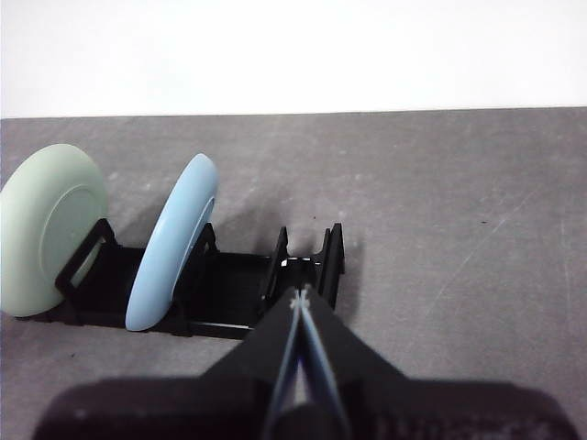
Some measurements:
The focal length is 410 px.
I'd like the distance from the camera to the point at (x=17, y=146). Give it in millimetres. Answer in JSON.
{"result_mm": 832}
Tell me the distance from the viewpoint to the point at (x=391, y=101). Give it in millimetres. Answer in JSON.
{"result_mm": 768}
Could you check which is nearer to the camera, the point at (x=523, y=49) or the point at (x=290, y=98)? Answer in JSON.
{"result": "point at (x=523, y=49)"}
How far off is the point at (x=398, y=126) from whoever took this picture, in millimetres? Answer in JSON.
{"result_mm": 735}
